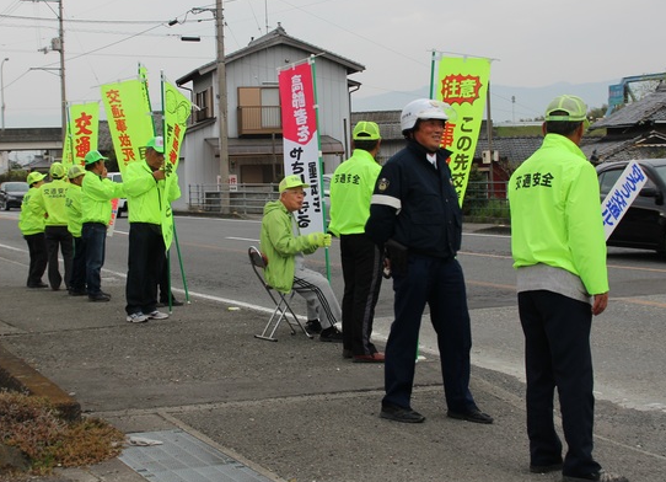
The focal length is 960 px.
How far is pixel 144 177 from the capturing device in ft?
33.8

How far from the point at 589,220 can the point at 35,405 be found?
11.1 ft

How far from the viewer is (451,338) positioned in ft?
20.5

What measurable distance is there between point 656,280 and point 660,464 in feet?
28.1

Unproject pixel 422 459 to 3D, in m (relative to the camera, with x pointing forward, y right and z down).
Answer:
(5.40, 0.50, 1.23)

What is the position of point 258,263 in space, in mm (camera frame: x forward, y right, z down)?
(9185, -711, 217)

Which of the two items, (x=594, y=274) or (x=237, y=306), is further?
(x=237, y=306)

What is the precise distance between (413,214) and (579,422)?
1724mm

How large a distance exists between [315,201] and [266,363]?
2180mm

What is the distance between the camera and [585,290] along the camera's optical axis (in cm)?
495

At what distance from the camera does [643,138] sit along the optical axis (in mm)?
36425

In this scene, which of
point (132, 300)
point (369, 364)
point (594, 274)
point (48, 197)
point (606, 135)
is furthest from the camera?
point (606, 135)

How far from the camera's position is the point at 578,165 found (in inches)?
194

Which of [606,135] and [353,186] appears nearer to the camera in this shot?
[353,186]

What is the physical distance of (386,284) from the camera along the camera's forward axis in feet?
46.5

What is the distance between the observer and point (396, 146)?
180ft

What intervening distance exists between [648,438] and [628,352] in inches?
111

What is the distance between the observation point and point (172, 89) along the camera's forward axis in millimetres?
11413

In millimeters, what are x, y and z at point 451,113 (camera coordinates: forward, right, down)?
(6207, 769, -824)

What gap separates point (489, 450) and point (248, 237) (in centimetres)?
1888

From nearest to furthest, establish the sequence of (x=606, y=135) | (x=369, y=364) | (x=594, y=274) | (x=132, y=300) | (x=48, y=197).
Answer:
(x=594, y=274)
(x=369, y=364)
(x=132, y=300)
(x=48, y=197)
(x=606, y=135)

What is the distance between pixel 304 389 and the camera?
7.12 m

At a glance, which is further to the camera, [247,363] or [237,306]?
[237,306]
